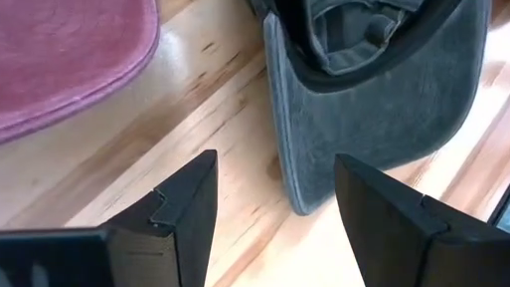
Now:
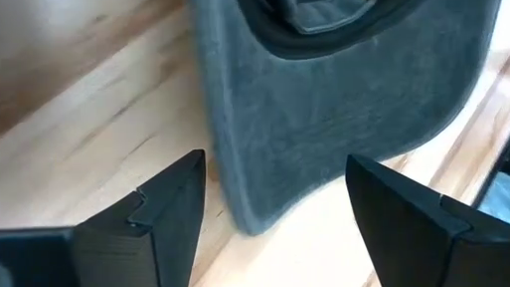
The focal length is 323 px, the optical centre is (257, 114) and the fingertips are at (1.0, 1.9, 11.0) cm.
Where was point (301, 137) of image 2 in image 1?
[334, 147]
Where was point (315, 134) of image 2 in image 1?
[344, 145]
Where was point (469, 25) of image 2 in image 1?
[463, 60]
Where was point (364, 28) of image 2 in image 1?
[378, 66]
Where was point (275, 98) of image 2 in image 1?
[315, 120]
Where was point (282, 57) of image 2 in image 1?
[319, 91]
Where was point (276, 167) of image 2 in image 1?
[316, 168]
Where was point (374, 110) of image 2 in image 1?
[390, 126]
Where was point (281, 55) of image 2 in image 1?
[318, 90]
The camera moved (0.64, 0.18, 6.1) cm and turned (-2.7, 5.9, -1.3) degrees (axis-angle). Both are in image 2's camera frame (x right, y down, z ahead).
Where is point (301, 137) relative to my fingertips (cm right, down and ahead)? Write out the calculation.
Same point in image 1: (334, 147)
Lens distortion: small
Corrected for the turn = (334, 147) rotated by (2.7, -5.9, 1.3) degrees = (299, 133)
Shift in y = 133 − 137 = -4 px, too small to triangulate
Estimated depth ≈ 14.6 cm
Right of the camera = (x − centre x) × depth ÷ focal length = (301 − 257) × 14.6 ÷ 323 = 2.0 cm
Down from the camera = (y − centre y) × depth ÷ focal length = (137 − 114) × 14.6 ÷ 323 = 1.0 cm
From the fingertips = (right, down, depth) − fingertips = (2.0, 1.0, 14.6) − (1.0, 1.9, 11.0) = (1.0, -0.9, 3.6) cm
If I closed now, would that point be between the fingertips? no
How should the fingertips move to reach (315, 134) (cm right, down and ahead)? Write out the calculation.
Same point in image 1: (344, 145)
Lens distortion: small
Corrected for the turn = (344, 145) rotated by (2.7, -5.9, 1.3) degrees = (308, 131)
Shift in x = 308 − 315 = -7 px, too small to triangulate
Estimated depth ≈ 15.0 cm
Right of the camera = (x − centre x) × depth ÷ focal length = (315 − 257) × 15.0 ÷ 323 = 2.7 cm
Down from the camera = (y − centre y) × depth ÷ focal length = (134 − 114) × 15.0 ÷ 323 = 0.9 cm
From the fingertips = (right, down, depth) − fingertips = (2.7, 0.9, 15.0) − (1.0, 1.9, 11.0) = (1.7, -1.0, 4.0) cm
If I closed now, would that point be between the fingertips? no
